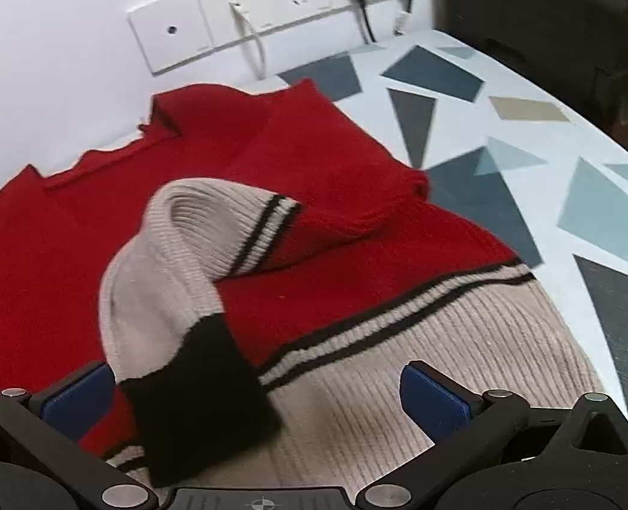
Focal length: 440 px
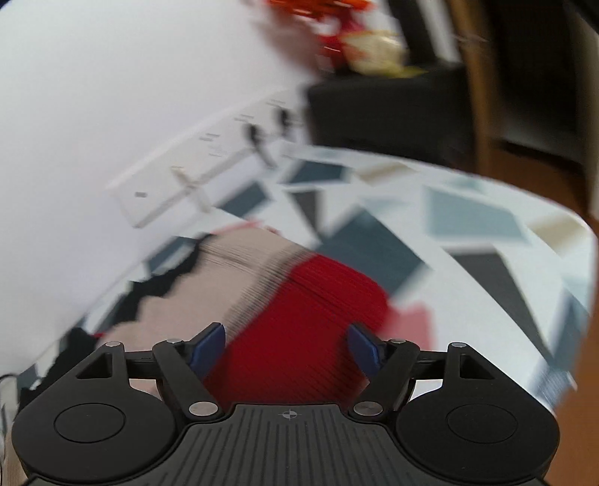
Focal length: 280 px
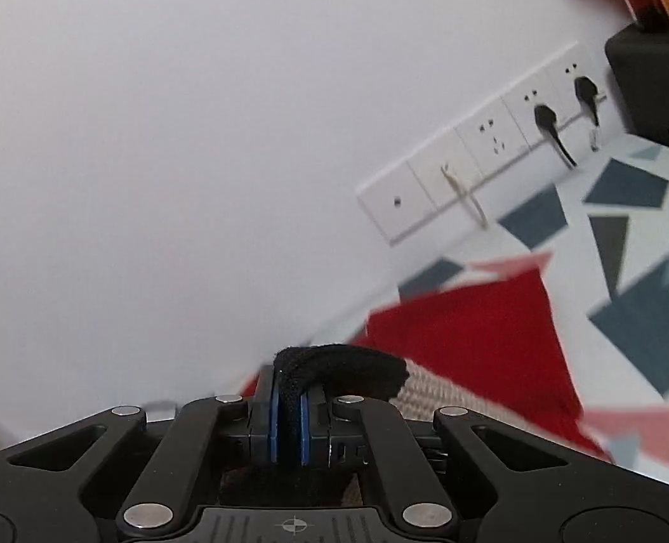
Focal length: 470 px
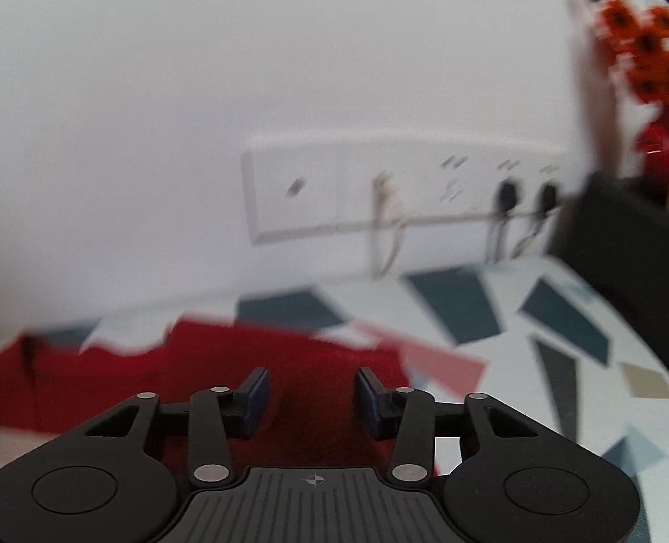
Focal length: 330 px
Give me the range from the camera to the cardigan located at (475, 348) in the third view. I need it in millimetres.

Roughly 442 millimeters from the viewpoint.

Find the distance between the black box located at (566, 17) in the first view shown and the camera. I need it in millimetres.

The camera is 401 millimeters from the black box located at (566, 17) in the first view shown.

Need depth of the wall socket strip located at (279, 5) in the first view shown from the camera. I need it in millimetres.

About 515 millimeters from the camera.

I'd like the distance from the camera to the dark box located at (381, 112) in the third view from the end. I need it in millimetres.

Depth: 430 millimeters.

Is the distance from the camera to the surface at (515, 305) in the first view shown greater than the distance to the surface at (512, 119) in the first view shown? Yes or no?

no

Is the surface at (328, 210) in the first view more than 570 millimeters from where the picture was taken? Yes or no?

no

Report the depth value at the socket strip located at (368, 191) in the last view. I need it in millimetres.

I'd say 324 millimeters.

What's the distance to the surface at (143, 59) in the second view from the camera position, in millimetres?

I'd say 366 millimeters.

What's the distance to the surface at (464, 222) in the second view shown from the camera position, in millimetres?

Approximately 294 millimeters.

